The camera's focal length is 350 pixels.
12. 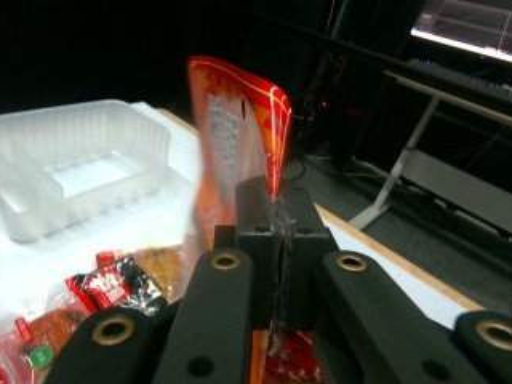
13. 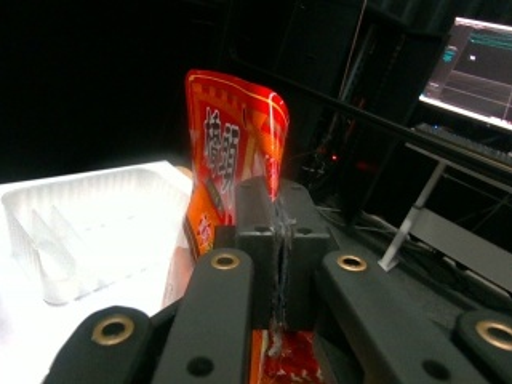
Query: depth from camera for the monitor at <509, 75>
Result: The monitor at <509, 75> sits about 1385 millimetres away.
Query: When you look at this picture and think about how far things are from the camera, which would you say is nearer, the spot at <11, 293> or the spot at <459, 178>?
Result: Closer: the spot at <11, 293>
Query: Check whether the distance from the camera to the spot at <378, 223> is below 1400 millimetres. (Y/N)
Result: N.
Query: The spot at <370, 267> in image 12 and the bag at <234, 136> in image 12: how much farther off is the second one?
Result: The gap is 54 millimetres.
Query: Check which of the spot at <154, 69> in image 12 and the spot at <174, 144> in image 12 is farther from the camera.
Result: Looks like the spot at <154, 69> in image 12.
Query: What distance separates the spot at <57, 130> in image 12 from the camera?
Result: It's about 473 millimetres away.
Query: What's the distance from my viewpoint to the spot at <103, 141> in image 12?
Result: Somewhere near 543 millimetres.
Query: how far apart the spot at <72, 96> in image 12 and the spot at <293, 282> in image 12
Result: Close to 1483 millimetres.
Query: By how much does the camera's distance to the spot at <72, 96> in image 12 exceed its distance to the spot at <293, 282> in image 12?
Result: Roughly 1232 millimetres farther from the camera.
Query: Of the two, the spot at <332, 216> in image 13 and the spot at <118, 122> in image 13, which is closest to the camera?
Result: That's the spot at <118, 122> in image 13.
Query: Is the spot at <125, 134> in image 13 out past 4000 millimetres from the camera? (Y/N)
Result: N.
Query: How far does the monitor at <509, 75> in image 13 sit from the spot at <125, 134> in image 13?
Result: My estimate is 1551 millimetres.
